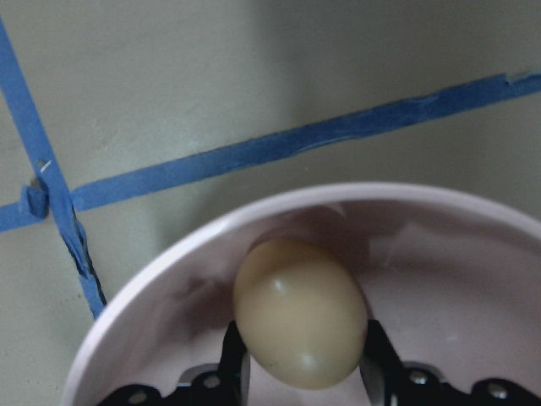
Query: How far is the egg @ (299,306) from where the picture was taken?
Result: 122 mm.
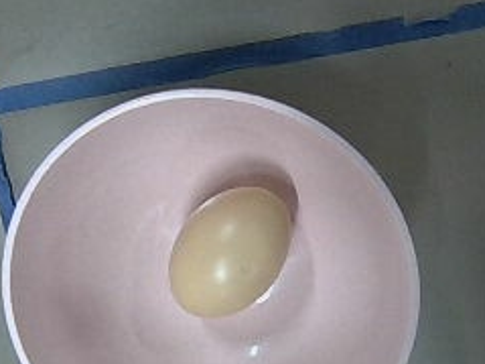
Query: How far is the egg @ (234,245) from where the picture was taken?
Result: 362 mm.
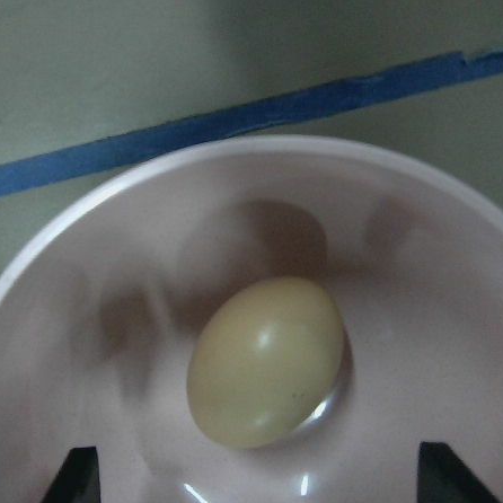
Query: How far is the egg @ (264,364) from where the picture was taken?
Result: 149 mm.
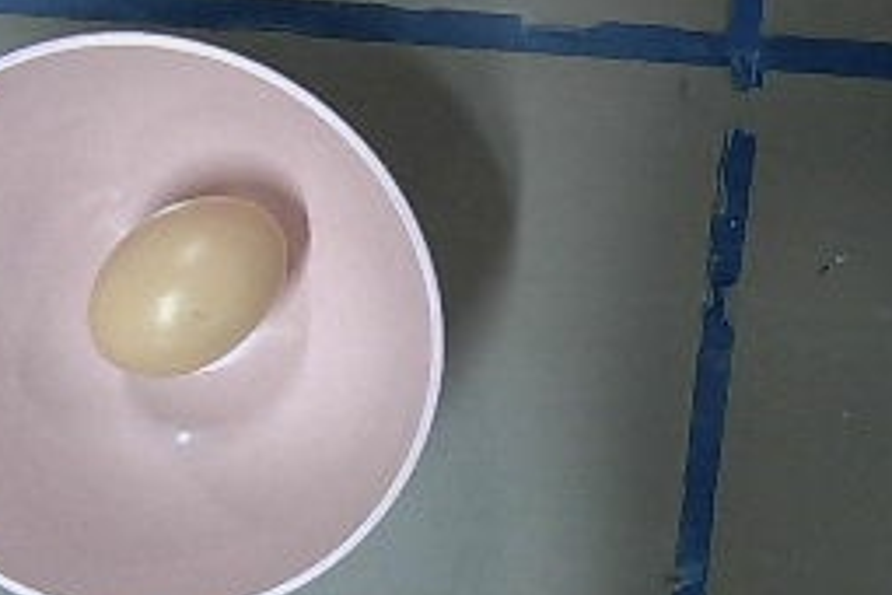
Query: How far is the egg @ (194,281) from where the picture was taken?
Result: 423 mm.
